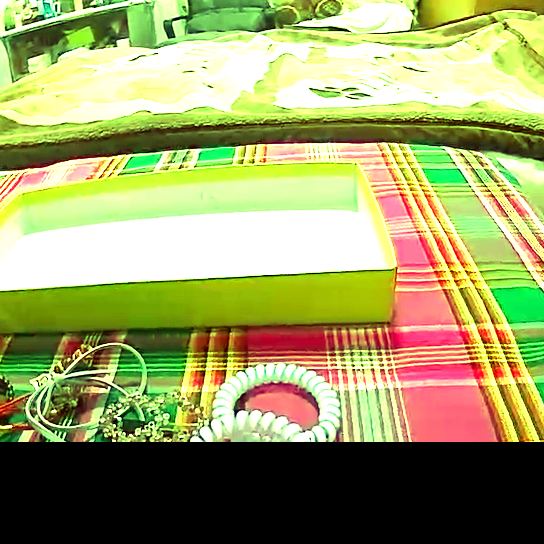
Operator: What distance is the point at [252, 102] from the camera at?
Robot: roughly 85.8 cm
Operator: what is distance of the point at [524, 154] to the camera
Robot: roughly 59.6 cm
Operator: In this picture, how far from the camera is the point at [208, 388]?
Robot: roughly 21.9 cm
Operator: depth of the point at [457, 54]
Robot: roughly 148.6 cm
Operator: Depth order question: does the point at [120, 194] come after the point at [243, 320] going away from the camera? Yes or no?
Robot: yes
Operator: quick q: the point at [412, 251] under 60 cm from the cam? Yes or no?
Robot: yes
